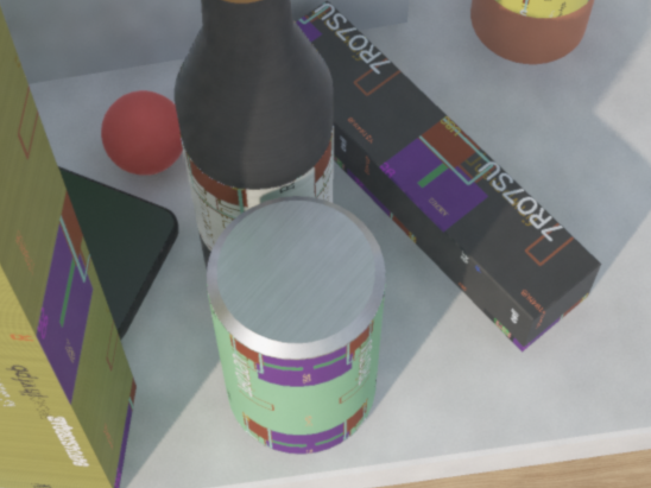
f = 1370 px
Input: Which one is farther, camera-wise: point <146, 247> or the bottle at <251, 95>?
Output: point <146, 247>
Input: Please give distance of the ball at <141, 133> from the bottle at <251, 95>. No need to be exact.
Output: 15 centimetres
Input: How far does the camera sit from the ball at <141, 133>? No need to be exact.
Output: 63 centimetres
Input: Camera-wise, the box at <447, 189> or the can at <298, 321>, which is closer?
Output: the can
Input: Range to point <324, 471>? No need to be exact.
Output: 59 centimetres
